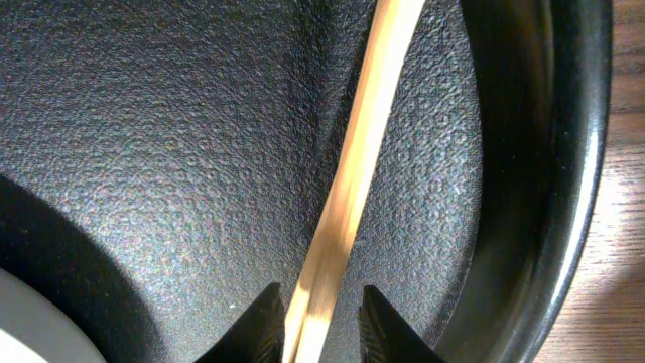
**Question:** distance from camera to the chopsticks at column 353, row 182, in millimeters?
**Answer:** I'd estimate 87 mm.

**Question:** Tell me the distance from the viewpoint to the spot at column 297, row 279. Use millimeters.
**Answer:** Somewhere near 109 mm.

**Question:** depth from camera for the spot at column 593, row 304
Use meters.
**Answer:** It's about 0.110 m away.

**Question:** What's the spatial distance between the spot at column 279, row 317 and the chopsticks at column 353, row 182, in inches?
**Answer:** About 1.6 in.

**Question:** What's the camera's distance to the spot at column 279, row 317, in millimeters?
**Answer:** The depth is 87 mm.

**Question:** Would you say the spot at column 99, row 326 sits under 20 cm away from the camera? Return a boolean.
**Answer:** True

